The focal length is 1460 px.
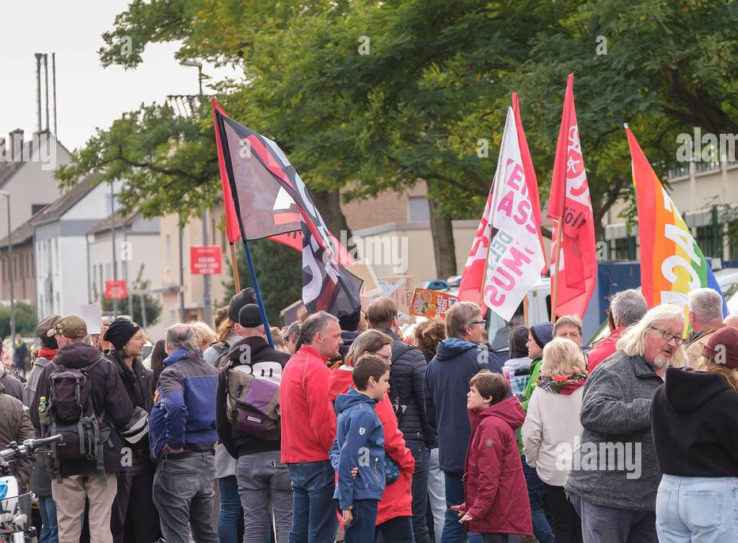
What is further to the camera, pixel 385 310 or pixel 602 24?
pixel 602 24

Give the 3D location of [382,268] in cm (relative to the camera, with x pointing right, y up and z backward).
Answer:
(45, 9, -5001)

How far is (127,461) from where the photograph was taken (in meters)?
9.33

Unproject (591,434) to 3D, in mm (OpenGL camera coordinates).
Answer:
(1127, -823, -7349)

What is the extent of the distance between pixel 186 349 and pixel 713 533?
396cm

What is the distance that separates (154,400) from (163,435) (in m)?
1.18

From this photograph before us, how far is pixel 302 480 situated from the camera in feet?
28.1

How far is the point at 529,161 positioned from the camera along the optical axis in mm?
12915

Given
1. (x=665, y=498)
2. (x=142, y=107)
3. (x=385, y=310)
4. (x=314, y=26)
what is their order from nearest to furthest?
(x=665, y=498)
(x=385, y=310)
(x=314, y=26)
(x=142, y=107)

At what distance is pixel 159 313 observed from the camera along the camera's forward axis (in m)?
77.4

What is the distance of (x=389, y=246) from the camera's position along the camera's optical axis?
46827 mm

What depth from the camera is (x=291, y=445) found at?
8565 millimetres

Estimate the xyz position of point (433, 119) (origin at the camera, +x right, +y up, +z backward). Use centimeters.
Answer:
(112, 264, -2533)

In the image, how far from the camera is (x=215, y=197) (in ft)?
115

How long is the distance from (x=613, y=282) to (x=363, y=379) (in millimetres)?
12947

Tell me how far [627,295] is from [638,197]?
3416 millimetres

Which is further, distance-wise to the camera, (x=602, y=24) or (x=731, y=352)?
(x=602, y=24)

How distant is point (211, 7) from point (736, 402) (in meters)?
29.3

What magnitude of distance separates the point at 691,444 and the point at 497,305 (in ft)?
17.3

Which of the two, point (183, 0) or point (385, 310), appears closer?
point (385, 310)

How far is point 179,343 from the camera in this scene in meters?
9.47

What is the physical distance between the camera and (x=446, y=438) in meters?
9.57

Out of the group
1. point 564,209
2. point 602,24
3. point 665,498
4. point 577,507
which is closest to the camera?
point 665,498
